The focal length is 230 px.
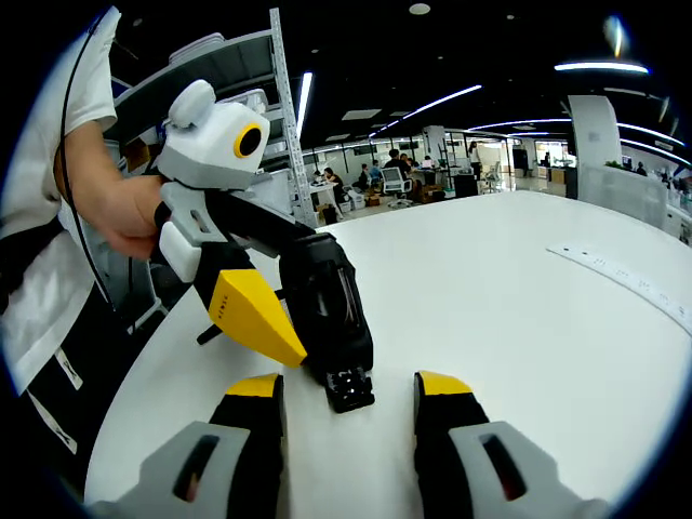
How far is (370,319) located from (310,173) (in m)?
5.787

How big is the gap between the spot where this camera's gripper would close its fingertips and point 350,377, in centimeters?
0.5

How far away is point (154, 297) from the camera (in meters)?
0.718

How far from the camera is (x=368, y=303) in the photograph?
8.70 inches

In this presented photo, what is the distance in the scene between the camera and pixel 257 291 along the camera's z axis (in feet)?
0.308

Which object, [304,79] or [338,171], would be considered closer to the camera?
[304,79]

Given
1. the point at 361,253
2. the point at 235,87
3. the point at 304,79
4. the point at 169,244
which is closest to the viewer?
the point at 169,244

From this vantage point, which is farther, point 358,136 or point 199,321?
point 358,136

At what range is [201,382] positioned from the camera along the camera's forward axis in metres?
0.145

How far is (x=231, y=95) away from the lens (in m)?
1.205

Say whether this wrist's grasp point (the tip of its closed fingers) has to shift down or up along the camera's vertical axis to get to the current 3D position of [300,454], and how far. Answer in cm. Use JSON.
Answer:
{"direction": "down", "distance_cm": 3.8}

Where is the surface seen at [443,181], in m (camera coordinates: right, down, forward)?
(2.063, -1.896, 4.515)

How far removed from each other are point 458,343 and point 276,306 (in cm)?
12.6

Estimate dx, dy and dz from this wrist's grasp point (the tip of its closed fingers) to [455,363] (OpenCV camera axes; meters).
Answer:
(0.065, 0.002, 0.003)

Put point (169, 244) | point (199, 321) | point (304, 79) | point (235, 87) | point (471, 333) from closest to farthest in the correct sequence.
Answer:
point (169, 244), point (471, 333), point (199, 321), point (235, 87), point (304, 79)

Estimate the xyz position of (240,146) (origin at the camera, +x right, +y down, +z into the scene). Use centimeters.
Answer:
(-7.6, -8.3, 12.9)

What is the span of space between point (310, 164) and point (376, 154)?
5.527 ft

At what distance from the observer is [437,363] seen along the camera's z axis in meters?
0.133

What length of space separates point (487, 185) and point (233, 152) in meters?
5.419

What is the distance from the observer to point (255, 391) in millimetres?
84

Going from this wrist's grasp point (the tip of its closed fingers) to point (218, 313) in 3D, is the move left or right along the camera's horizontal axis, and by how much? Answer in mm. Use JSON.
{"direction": "left", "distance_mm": 62}

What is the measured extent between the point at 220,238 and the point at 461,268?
24.1 cm

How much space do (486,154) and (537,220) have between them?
597.5 centimetres

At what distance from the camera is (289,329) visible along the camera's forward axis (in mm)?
93

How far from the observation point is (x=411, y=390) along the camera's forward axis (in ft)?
0.391

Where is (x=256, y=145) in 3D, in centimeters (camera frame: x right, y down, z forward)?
(-7.0, -9.1, 14.4)

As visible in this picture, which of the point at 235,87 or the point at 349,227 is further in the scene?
the point at 235,87
